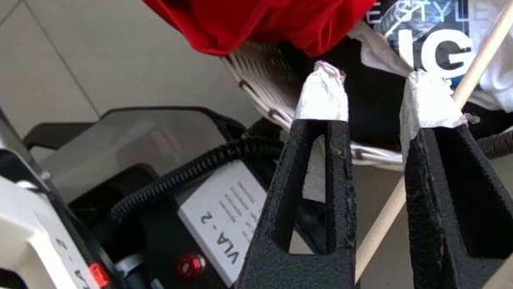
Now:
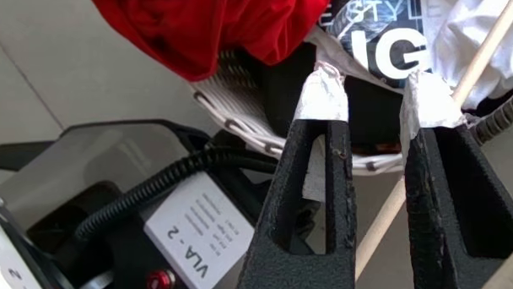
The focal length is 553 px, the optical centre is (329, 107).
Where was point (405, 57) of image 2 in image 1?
[450, 58]
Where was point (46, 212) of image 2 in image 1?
[83, 191]
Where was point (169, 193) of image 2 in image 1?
[204, 180]
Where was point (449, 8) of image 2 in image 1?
[496, 12]
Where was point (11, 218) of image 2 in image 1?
[56, 191]
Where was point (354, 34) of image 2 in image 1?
[401, 32]
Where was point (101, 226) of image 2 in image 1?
[136, 208]
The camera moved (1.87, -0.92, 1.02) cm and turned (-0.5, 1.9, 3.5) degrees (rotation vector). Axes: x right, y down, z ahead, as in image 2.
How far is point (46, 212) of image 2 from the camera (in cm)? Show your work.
Same point in image 1: (83, 191)
Lens distortion: small
With the camera's turn undone = (83, 191) rotated by (0.5, -1.9, -3.5) degrees = (67, 203)
Parallax in x = 67 - 46 = 21 px
Pixels from centre = 67 - 329 = -262 px
Depth = (focal length * move right - pixels from centre * move ahead) / parallax = (553 * 1.87 - (-262) * 1.02) / 21 = (1034.11 - (-267.24)) / 21 = 1301.35 / 21 = 62.0 cm
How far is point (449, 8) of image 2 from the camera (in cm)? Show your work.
Same point in image 1: (496, 12)
Lens distortion: small
With the camera's turn undone = (496, 12) rotated by (0.5, -1.9, -3.5) degrees = (470, -1)
Parallax in x = 470 - 449 = 21 px
Pixels from centre = 470 - 329 = 141 px
Depth = (focal length * move right - pixels from centre * move ahead) / parallax = (553 * 1.87 - 141 * 1.02) / 21 = (1034.11 - 143.82) / 21 = 890.29 / 21 = 42.4 cm
